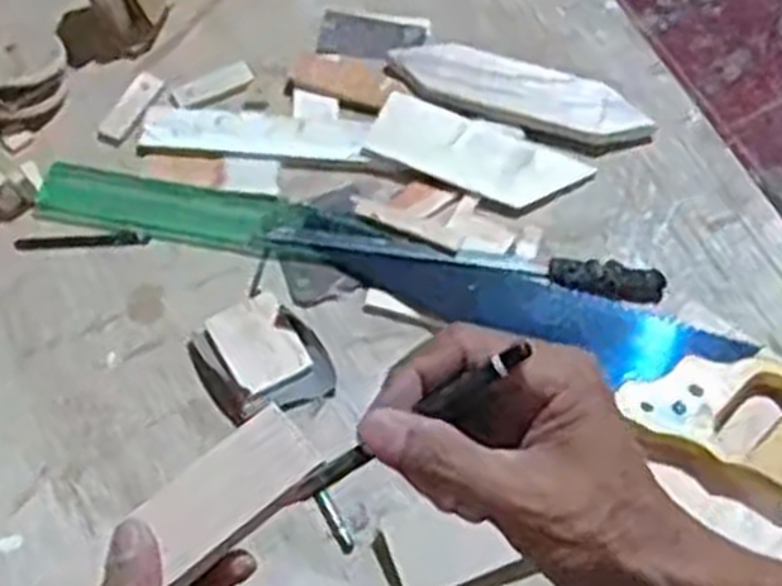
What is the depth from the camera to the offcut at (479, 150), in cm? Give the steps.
Edges: (375, 119), (566, 191)
True size across the view ≈ 16.2 cm
Size in pixels = √((566 − 375)² + (191 − 119)²) = 204 px
Focal length ≈ 1100 px
Depth = focal length × true size / size in pixels = 1100 × 16.2 / 204 = 87.4 cm
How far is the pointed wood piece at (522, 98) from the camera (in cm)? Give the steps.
Edges: (388, 52), (652, 137)
True size across the view ≈ 22.6 cm
Size in pixels = √((652 − 388)² + (137 − 52)²) = 277 px
Depth = focal length × true size / size in pixels = 1100 × 22.6 / 277 = 89.7 cm
